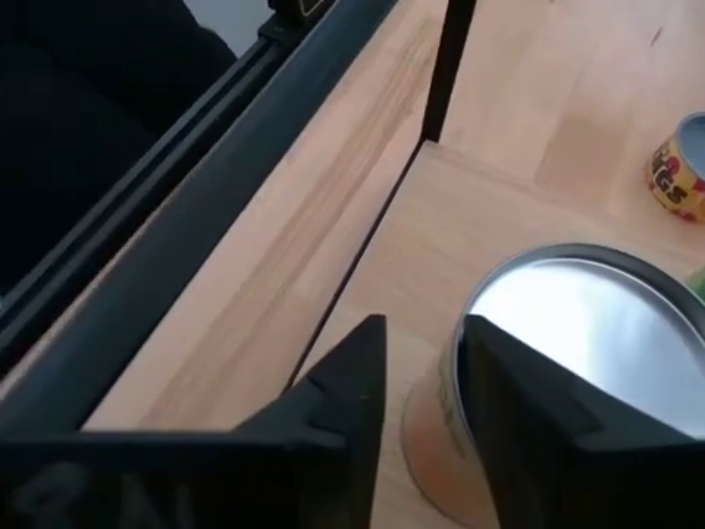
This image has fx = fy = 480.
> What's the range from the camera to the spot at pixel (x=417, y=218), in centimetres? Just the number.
22.7
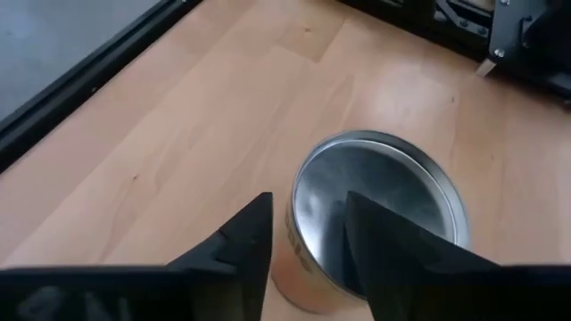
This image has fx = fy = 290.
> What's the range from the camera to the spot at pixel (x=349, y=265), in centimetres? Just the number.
11.1
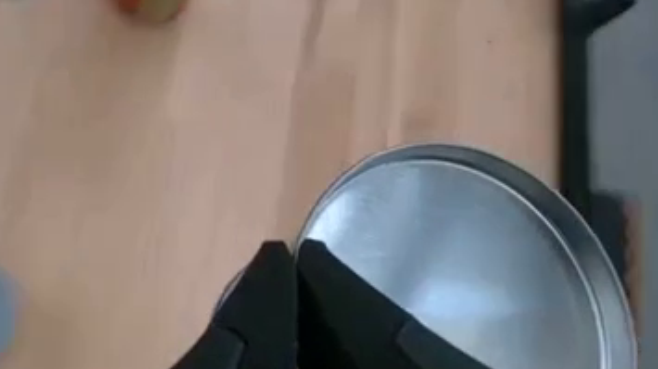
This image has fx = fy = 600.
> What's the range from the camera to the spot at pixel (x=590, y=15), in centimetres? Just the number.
57.3
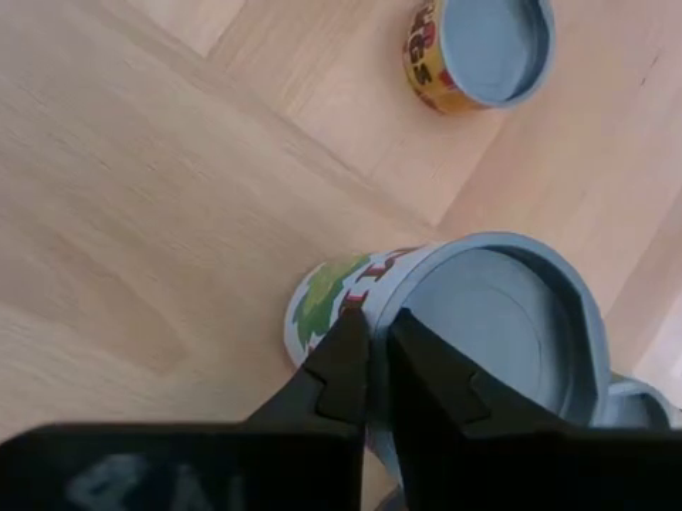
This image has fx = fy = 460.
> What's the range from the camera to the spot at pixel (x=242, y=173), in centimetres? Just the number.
16.4
